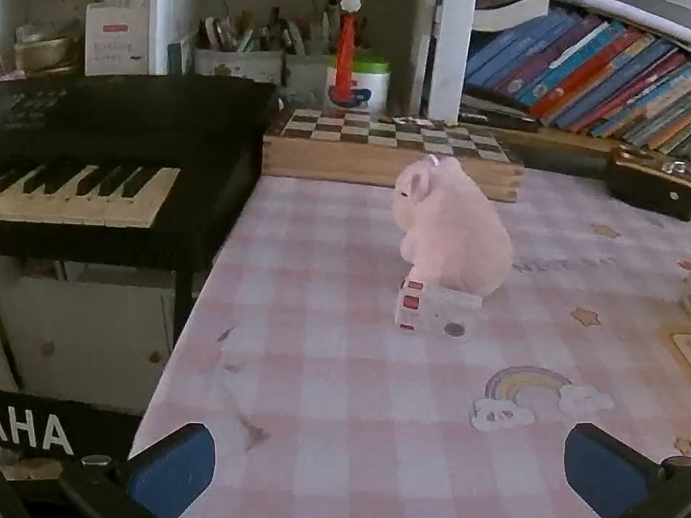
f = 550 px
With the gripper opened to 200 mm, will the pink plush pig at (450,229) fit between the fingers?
yes
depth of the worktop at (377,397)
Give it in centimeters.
around 31.9 cm
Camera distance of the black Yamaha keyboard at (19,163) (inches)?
around 20.2 in
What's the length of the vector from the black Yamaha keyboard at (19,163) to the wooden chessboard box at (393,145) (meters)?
around 0.436 m
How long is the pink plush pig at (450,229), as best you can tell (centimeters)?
around 11.0 cm
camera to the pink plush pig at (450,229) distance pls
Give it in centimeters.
around 38.0 cm
